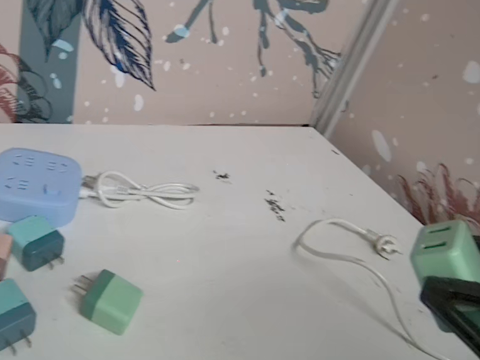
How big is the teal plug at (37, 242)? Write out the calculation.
Real span ≈ 4.8 cm
Edges: (27, 217), (45, 263)
Span in pixels = √((45 - 27)² + (263 - 217)²) = 49 px
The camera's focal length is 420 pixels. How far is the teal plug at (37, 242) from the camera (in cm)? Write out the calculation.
Distance from the camera = focal length · real span / span in pixels = 420 · 4.8 / 49 = 41.1 cm
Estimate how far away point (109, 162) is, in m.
0.610
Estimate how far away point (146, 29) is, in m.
0.674
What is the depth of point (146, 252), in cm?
48.9
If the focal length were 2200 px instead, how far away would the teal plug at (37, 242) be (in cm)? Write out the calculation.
Distance from the camera = focal length · real span / span in pixels = 2200 · 4.8 / 49 = 215.5 cm
